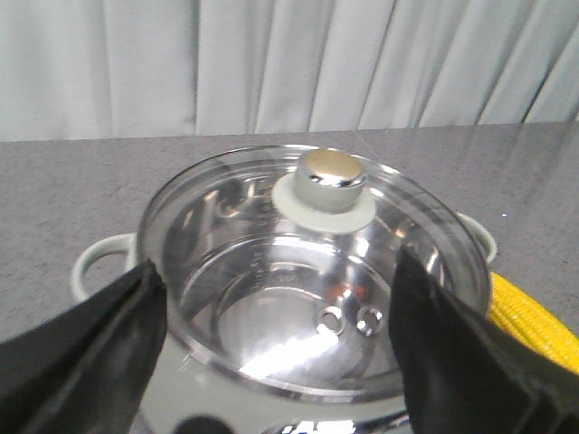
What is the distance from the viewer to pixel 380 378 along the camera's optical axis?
0.23 metres

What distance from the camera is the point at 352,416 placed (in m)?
0.22

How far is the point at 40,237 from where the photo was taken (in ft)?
1.51

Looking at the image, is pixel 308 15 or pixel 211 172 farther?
pixel 308 15

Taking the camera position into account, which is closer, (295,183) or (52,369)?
(52,369)

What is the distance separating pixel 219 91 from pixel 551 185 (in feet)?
1.75

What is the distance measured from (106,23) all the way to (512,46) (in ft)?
2.15

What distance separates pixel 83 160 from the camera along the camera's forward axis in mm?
583

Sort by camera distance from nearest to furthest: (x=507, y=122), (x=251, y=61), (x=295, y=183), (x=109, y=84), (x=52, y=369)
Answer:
(x=52, y=369) < (x=295, y=183) < (x=109, y=84) < (x=251, y=61) < (x=507, y=122)

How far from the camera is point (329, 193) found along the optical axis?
0.873 ft

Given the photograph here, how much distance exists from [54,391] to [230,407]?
0.18 m

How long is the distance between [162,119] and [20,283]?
12.18 inches

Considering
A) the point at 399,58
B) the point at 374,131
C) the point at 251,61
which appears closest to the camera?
the point at 251,61

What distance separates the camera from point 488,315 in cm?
26.9

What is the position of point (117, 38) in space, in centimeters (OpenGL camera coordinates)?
(-21.6, 19.8, -55.8)

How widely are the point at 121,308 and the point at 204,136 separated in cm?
60.8

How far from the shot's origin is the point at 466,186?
0.66 meters

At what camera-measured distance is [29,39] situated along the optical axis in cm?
53.3

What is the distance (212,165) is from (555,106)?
2.724 ft

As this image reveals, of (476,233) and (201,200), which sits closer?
(201,200)

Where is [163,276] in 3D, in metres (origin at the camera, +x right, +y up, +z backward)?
(-0.077, -0.048, -0.268)

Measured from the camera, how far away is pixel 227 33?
1.954 ft

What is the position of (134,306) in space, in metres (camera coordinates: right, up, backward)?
(-0.032, -0.023, -0.092)
